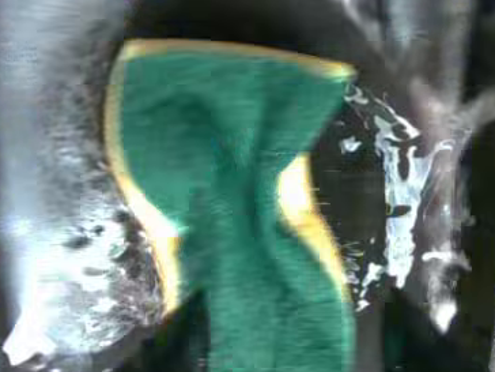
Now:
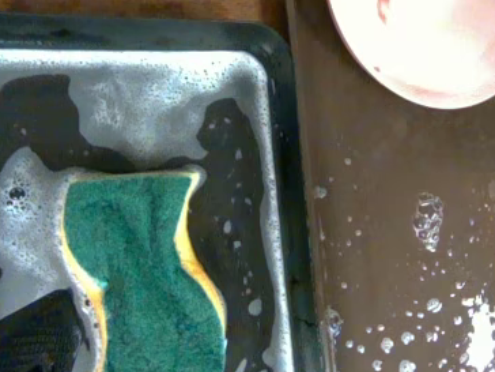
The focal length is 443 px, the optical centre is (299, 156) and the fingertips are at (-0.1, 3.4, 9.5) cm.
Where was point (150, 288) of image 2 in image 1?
[246, 249]
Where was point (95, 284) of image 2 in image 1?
[169, 227]
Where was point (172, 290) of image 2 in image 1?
[271, 252]
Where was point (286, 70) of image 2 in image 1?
out of view
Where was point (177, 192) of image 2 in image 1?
[310, 107]
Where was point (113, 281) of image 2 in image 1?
[196, 231]
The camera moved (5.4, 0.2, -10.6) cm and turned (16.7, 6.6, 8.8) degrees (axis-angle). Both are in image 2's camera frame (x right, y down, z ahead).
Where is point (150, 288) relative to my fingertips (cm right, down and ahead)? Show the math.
In image 1: (246, 249)
Lens distortion: small
With the camera's turn undone = (246, 249) rotated by (-16.7, -6.6, -8.8) degrees = (212, 413)
Parallax in y = 413 − 288 = 125 px
Pixels from centre = 413 − 156 = 257 px
Depth = (focal length × move down − pixels from centre × move ahead) / parallax = (443 × 0.2 − 257 × (-10.6)) / 125 = (88.6 − (-2724.2)) / 125 = 2812.8 / 125 = 22.5 cm
Right of the camera = (x − centre x) × depth / focal length = (150 − 299) × 22.5 / 443 = -7.6 cm
Down from the camera = (y − centre y) × depth / focal length = (288 − 156) × 22.5 / 443 = 6.7 cm
From the fingertips = (right, down, depth) − fingertips = (-7.6, 6.7, 22.5) − (-0.1, 3.4, 9.5) = (-7.5, 3.3, 13.0) cm
Is that point where the fingertips would close? no
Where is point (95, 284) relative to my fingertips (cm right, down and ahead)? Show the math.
In image 1: (169, 227)
Lens distortion: small
With the camera's turn undone = (169, 227) rotated by (-16.7, -6.6, -8.8) degrees = (119, 404)
Parallax in y = 404 − 284 = 120 px
Pixels from centre = 404 − 156 = 248 px
Depth = (focal length × move down − pixels from centre × move ahead) / parallax = (443 × 0.2 − 248 × (-10.6)) / 120 = (88.6 − (-2628.8)) / 120 = 2717.4 / 120 = 22.6 cm
Right of the camera = (x − centre x) × depth / focal length = (95 − 299) × 22.6 / 443 = -10.4 cm
Down from the camera = (y − centre y) × depth / focal length = (284 − 156) × 22.6 / 443 = 6.5 cm
From the fingertips = (right, down, depth) − fingertips = (-10.4, 6.5, 22.6) − (-0.1, 3.4, 9.5) = (-10.3, 3.1, 13.1) cm
Is that point where the fingertips would close? no
